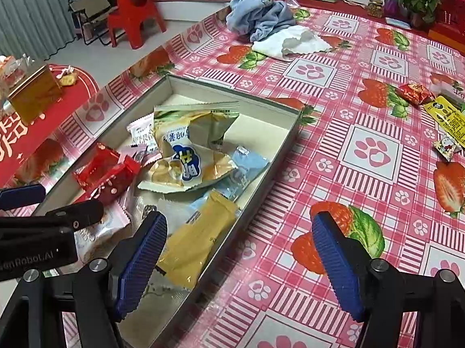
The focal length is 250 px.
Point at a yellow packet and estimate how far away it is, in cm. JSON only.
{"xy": [186, 253], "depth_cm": 17.6}
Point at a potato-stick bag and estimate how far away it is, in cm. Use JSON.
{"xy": [188, 132], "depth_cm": 23.1}
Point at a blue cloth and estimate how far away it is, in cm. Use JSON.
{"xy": [260, 15], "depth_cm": 43.0}
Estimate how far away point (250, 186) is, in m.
0.257
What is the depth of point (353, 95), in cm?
33.4
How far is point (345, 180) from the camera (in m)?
0.250
